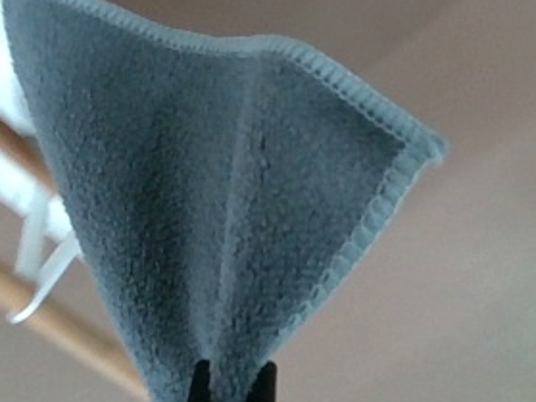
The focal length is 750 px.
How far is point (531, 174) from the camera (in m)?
0.52
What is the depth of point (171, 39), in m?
0.19
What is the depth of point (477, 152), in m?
0.50
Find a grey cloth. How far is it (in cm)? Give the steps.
Position in the image: (229, 170)
Endpoints: (10, 44), (323, 299)
Size in pixels = √((323 - 10)² + (299 - 44)²) = 404 px
Real size ≈ 9.6 cm
Distance = focal length · real size / size in pixels = 750 · 9.6 / 404 = 17.8 cm
